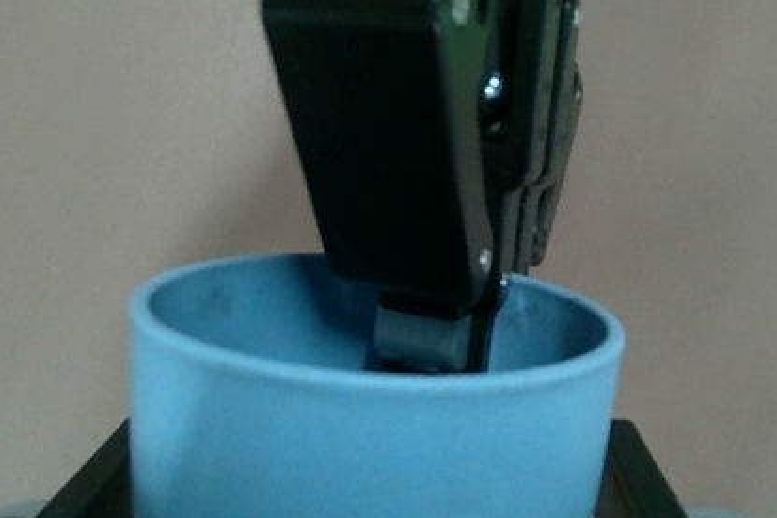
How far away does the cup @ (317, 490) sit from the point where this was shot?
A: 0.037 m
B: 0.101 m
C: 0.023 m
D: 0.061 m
B
